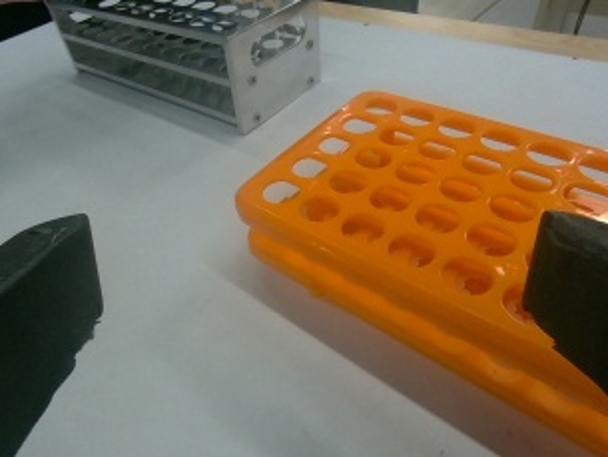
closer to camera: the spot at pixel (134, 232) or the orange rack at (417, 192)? orange rack at (417, 192)
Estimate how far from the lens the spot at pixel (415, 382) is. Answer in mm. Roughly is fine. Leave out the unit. 184
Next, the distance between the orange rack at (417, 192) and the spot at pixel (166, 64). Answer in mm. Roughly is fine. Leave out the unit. 246
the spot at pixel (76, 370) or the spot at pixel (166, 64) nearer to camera spot at pixel (76, 370)
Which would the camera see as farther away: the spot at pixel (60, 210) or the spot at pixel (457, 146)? spot at pixel (60, 210)
